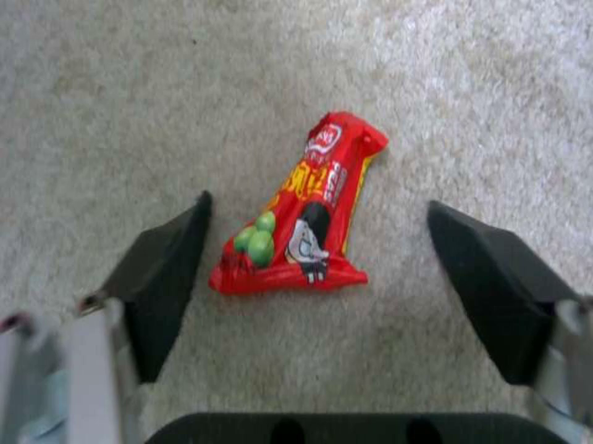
The distance between the lens and the red snack packet at pixel column 303, row 241 is 10.5 centimetres.
The distance between the lens and the spot at column 546, row 63 is 13.9 centimetres.
The camera is separated from the spot at column 230, row 100 by 13.8 centimetres.
From the camera's viewpoint, the farther of the spot at column 338, row 370 and the spot at column 75, row 395 is the spot at column 338, row 370.
The distance from the camera to the spot at column 47, row 285 is 12.0 centimetres.
Looking through the camera, the spot at column 198, row 252 is about 11.3 centimetres away.
